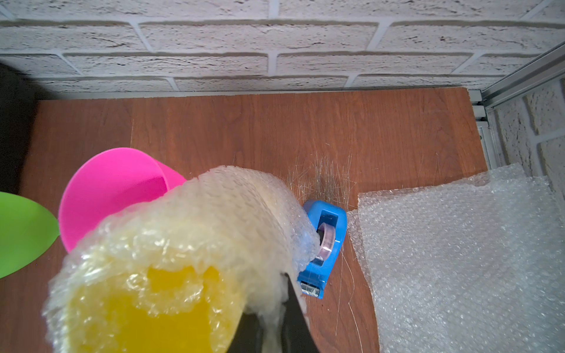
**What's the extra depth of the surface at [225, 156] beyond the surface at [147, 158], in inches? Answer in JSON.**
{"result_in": 6.2}

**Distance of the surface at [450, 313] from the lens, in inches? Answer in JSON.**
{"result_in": 11.1}

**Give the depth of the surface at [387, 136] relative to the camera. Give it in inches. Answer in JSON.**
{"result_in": 13.3}

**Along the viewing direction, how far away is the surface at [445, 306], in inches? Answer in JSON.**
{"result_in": 11.2}

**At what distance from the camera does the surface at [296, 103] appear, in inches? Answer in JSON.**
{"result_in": 13.5}

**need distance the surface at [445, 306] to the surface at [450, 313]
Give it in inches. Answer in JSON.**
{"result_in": 0.4}

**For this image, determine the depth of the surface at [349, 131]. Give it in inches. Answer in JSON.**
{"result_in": 13.3}

